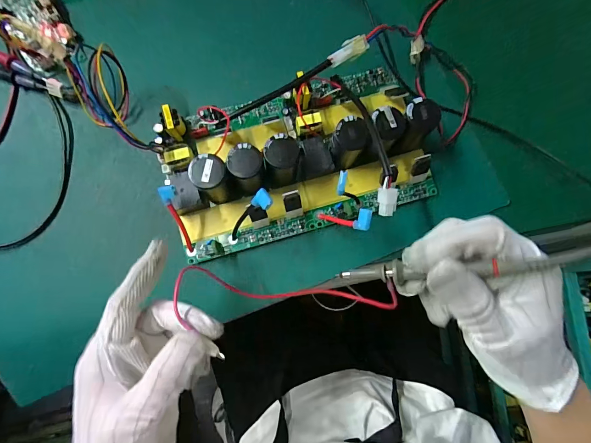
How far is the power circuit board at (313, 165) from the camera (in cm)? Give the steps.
Endpoints: (160, 167), (440, 117)
Real span ≈ 24.9 cm
Span in pixels = √((440 − 160)² + (167 − 117)²) = 284 px
Focal length ≈ 330 px
Distance = focal length × real span ÷ span in pixels = 330 × 24.9 ÷ 284 = 28.9 cm
